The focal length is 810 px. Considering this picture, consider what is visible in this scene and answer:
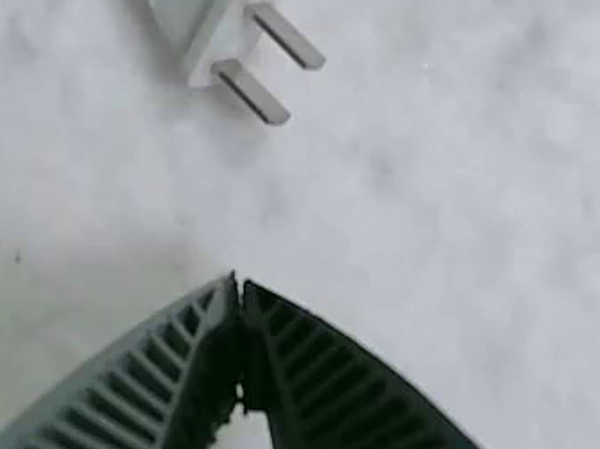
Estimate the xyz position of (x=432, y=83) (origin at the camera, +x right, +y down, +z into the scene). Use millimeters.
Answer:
(23, -24, 139)

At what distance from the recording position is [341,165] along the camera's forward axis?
0.455 feet

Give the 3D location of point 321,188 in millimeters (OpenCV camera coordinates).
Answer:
(4, -6, 138)

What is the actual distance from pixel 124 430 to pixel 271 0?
0.070 meters

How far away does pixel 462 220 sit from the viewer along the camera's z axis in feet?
0.454

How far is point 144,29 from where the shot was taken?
137mm

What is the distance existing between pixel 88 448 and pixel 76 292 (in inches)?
2.05

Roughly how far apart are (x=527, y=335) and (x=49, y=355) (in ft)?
0.261

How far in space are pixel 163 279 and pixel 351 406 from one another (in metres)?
0.052

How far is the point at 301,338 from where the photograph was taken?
108 mm

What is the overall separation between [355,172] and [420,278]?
0.068 feet

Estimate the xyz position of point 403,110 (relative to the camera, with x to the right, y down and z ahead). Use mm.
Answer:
(18, -20, 139)

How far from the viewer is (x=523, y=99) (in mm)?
138

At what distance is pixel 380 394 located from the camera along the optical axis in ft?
0.319

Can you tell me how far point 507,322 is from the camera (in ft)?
0.454

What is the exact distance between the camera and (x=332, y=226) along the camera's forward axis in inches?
5.45

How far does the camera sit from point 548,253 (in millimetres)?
138

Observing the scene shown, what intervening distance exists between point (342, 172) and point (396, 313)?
2.5 centimetres
